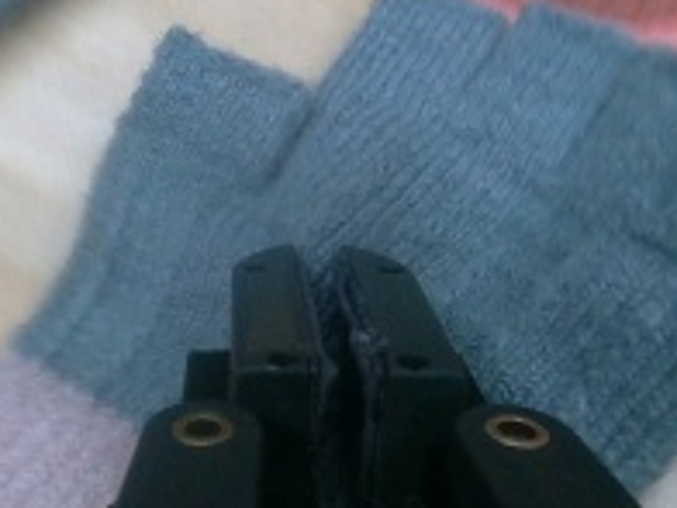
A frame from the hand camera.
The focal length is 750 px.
> what is distance of the spot at pixel <644, 416> to the camera
No need to be exact.
about 0.11 m
> need distance the spot at pixel <509, 174> to the spot at pixel <22, 136>
No need to be exact.
about 0.10 m
> Of the spot at pixel <281, 333> and the spot at pixel <595, 288>, which sits deeper in the scene?
the spot at pixel <595, 288>
> Which is the closer of the two, the spot at pixel <22, 136> or the spot at pixel <174, 416>?
the spot at pixel <174, 416>
